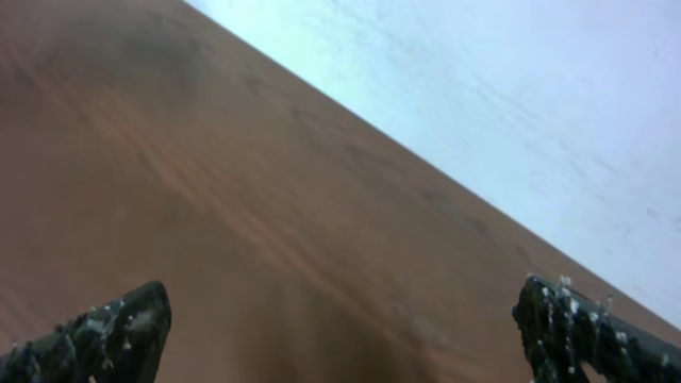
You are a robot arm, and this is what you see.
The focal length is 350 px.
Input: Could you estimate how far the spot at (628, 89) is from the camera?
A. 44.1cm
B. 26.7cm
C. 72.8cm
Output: A.
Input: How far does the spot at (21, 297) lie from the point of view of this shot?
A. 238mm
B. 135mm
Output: A.
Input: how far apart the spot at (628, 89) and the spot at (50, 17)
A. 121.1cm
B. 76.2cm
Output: B.
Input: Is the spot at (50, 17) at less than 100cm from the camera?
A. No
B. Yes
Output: B.
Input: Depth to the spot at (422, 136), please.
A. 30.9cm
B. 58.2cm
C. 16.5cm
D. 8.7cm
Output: B.
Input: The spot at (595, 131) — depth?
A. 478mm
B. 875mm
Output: A.
